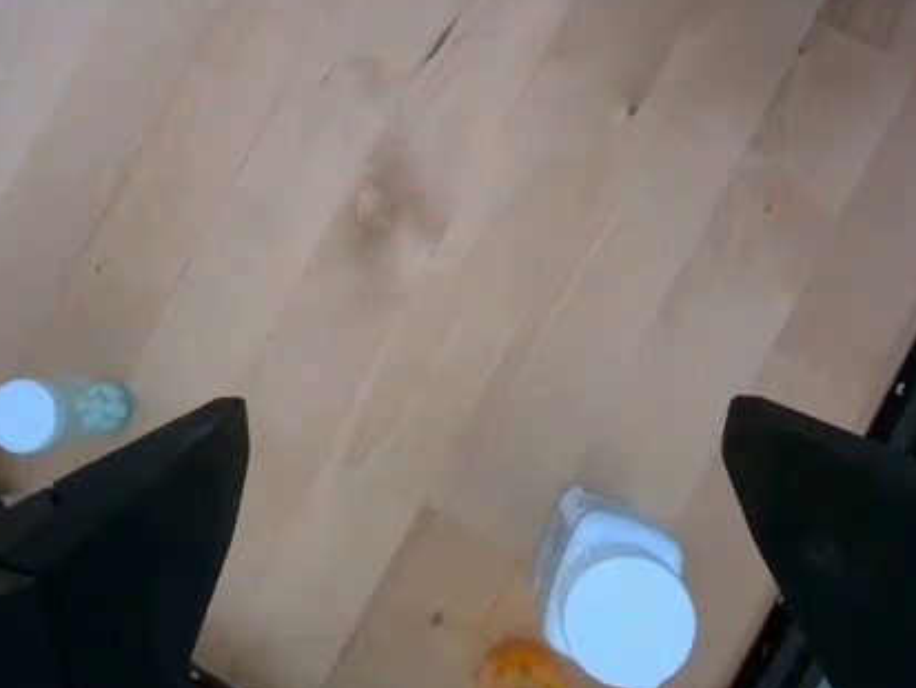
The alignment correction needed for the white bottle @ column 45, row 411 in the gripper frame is 5.6 inches to the left and 2.6 inches down.
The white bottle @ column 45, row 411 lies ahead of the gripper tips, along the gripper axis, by 5.1 inches.
